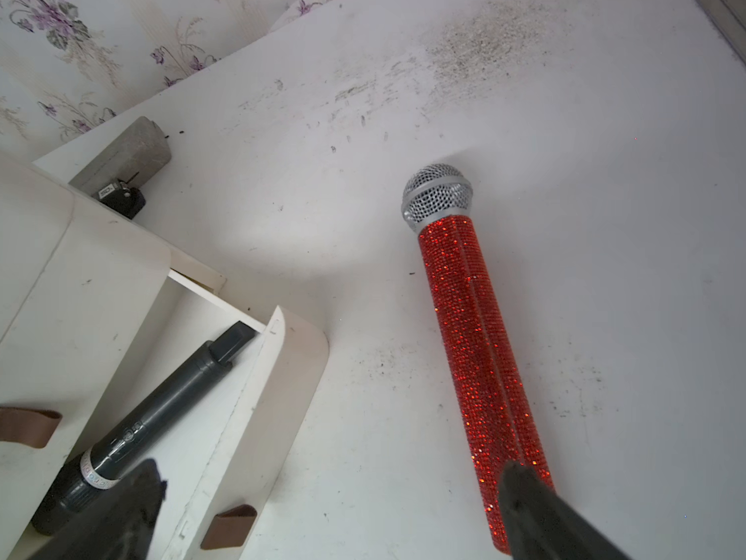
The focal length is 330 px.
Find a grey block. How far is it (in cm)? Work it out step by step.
Location: (137, 153)
Opposite edges: (106, 147), (141, 185)
Size in pixels = √((141 − 106)² + (185 − 147)²) = 52 px
True size ≈ 6.9 cm
Distance from the camera = focal length × true size / size in pixels = 330 × 6.9 / 52 = 43.8 cm
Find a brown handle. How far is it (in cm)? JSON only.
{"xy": [11, 424], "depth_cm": 20.9}
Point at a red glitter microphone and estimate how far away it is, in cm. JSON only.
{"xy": [435, 207], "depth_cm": 23.5}
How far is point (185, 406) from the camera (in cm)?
28.6
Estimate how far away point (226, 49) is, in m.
0.504
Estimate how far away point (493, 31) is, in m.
0.315
